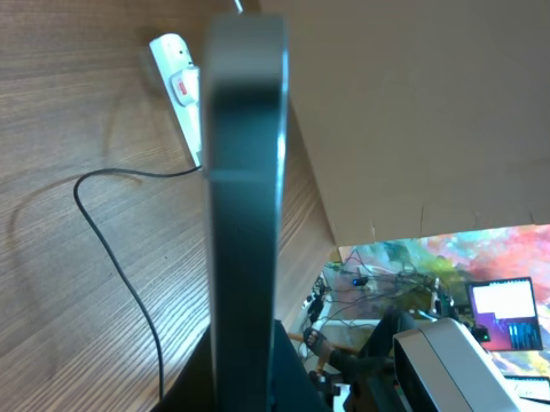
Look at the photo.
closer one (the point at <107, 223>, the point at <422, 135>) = point at <107, 223>
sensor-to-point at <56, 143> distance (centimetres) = 38.4
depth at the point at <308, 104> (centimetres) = 88.9
